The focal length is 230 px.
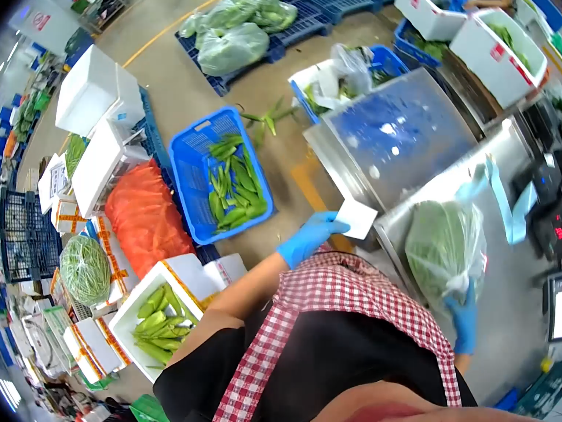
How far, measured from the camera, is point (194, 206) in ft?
4.170

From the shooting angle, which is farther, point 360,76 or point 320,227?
point 360,76

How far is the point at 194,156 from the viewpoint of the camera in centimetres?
142.4

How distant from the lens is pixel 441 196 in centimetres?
55.7

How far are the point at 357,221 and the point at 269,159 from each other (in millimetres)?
1158

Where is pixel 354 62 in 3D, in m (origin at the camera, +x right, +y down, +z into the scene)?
(0.396, -0.840, 1.020)

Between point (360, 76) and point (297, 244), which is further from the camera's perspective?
point (360, 76)

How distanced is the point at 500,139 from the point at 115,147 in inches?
78.15

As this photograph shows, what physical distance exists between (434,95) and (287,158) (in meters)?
1.001

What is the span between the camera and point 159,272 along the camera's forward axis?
2.289 feet

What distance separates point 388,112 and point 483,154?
41.6 centimetres

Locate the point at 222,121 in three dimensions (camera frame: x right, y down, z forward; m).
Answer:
(-0.352, -0.524, 1.221)

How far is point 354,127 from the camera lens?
80.0 centimetres

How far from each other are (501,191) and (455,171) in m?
0.209

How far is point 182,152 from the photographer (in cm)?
129.8

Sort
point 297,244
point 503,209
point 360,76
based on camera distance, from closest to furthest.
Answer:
point 297,244 → point 503,209 → point 360,76

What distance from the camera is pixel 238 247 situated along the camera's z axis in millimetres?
1513

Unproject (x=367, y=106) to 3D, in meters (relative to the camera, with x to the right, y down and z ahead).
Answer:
(0.340, -0.420, 0.789)

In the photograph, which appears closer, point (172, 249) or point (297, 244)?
point (297, 244)

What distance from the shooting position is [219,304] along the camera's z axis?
14.00 inches

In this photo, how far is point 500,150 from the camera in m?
0.519

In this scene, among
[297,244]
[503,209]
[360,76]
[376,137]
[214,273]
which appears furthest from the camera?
[360,76]

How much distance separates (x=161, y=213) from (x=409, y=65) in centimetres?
180.8
